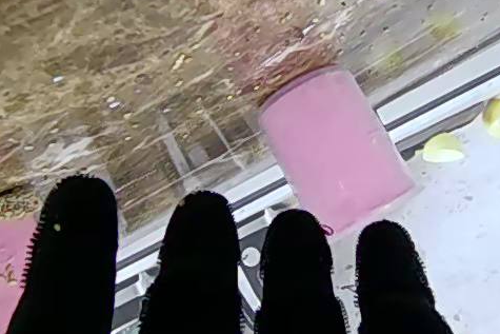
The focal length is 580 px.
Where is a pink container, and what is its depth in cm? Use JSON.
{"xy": [333, 148], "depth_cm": 28.7}
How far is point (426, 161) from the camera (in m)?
0.663
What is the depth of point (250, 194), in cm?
60.4
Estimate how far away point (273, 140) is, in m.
0.298
